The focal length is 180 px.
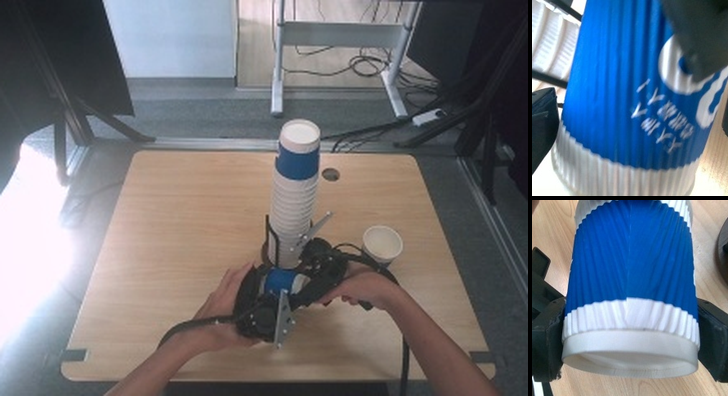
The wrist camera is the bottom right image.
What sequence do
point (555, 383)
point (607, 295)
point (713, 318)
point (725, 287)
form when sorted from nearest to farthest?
point (607, 295), point (713, 318), point (725, 287), point (555, 383)

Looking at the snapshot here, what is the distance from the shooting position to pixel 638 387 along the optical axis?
0.559 ft

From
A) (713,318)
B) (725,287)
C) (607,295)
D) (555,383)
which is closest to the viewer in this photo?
(607,295)

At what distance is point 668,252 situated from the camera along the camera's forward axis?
70 millimetres

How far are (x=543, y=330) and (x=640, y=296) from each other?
38 mm

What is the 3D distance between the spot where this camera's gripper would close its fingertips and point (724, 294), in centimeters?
10.2

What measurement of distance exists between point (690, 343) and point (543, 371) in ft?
0.190

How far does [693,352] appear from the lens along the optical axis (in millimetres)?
68

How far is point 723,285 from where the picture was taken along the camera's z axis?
0.550ft

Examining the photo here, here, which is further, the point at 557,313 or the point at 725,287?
the point at 725,287

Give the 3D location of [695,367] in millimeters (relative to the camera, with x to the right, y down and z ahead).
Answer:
(26, 27, 73)

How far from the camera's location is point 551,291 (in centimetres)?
11.7

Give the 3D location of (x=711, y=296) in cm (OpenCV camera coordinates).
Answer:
(7.3, -0.1, 16.8)

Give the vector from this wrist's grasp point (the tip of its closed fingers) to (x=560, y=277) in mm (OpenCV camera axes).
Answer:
(-83, -33, 98)

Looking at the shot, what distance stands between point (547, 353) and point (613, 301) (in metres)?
0.033

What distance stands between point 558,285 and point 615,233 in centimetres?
16.4

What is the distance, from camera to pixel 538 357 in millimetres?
65

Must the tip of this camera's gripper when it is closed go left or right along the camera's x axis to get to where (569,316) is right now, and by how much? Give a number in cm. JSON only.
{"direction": "left", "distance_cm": 2.2}

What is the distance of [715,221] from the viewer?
0.584 feet

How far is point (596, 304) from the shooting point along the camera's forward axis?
0.204 ft

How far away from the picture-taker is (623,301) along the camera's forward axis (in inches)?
2.38

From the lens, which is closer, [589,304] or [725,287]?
[589,304]

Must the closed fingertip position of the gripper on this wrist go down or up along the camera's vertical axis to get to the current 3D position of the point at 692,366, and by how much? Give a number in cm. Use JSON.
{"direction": "down", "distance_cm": 1.9}

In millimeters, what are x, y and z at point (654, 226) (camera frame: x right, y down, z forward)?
(9, -28, 70)

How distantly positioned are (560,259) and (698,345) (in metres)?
0.193

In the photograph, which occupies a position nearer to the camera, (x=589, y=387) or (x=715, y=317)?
(x=715, y=317)

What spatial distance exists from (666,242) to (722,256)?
4.51 inches
